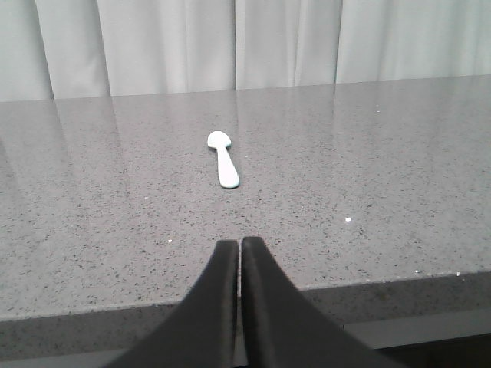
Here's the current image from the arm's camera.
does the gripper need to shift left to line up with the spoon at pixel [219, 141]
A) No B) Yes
B)
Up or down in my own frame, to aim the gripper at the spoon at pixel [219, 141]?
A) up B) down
B)
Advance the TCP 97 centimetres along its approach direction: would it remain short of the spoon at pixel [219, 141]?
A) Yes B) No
B)
